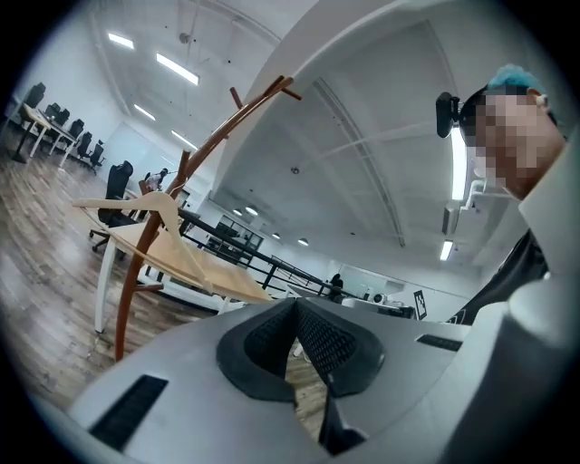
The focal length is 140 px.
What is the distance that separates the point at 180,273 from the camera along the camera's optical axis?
25.01 inches

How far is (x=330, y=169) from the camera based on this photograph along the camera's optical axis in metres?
2.94

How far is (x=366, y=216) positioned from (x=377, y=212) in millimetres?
406

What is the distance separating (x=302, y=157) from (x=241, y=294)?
310.4cm

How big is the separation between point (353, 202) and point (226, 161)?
10.810 feet

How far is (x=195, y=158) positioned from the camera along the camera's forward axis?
281 millimetres

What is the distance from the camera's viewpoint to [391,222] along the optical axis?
337.2 centimetres

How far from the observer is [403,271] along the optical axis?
156.20 inches

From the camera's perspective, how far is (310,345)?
0.259ft

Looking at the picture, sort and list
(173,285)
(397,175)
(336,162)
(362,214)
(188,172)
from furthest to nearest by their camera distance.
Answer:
(362,214) > (336,162) > (397,175) > (173,285) > (188,172)

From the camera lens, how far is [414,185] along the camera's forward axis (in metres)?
2.10

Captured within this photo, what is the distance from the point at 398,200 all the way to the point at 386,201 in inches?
11.02

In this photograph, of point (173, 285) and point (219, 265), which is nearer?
point (219, 265)

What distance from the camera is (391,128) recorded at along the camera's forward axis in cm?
145.8

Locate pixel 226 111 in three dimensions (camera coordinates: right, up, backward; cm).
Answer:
(-169.6, 311.0, -264.7)

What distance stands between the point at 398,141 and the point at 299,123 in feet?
5.80

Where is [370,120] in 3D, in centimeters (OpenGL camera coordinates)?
(116.2, 165.6, -153.2)

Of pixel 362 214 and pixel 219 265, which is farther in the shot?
pixel 362 214

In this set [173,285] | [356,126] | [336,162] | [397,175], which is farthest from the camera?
[336,162]

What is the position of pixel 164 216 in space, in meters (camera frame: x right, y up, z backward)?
(-0.290, 0.035, -0.245)

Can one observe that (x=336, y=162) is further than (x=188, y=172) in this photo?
Yes

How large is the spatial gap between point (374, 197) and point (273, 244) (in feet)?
16.31

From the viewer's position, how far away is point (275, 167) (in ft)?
12.16
